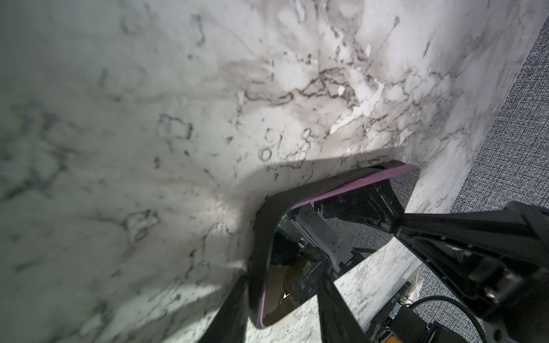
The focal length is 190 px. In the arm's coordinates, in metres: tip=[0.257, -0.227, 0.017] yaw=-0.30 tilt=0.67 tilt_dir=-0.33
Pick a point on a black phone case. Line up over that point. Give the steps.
Black phone case: at (260, 237)
Where the gripper would land: (277, 283)
Gap right in the picture ≈ -0.005 m
Gap up in the picture ≈ 0.028 m
Picture right, in the arm's axes = (cos(yaw), sin(yaw)) = (cos(-0.30), sin(-0.30)) = (0.955, -0.296)
Picture up, in the arm's axes = (-sin(yaw), cos(yaw)) = (0.296, 0.955)
Move = gap right × picture right + gap up × picture up = -0.005 × (0.955, -0.296) + 0.028 × (0.296, 0.955) = (0.004, 0.028) m
New position = tip + move = (0.257, -0.227) + (0.004, 0.028) = (0.261, -0.199) m
Length of the move = √(0.004² + 0.028²) = 0.028 m
Already lined up (within 0.02 m)? 0.028 ≥ 0.02, so no
